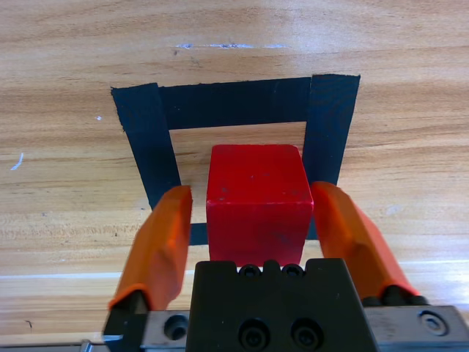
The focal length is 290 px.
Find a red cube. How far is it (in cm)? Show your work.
Location: (259, 201)
Endpoints: (206, 205), (312, 205)
Size in the image = 312 - 206 = 106 px
True size ≈ 3.9 cm
Distance from the camera = focal length × true size / size in the image = 290 × 3.9 / 106 = 10.7 cm
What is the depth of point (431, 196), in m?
0.157
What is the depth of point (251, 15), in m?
0.102
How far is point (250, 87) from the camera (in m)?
0.119
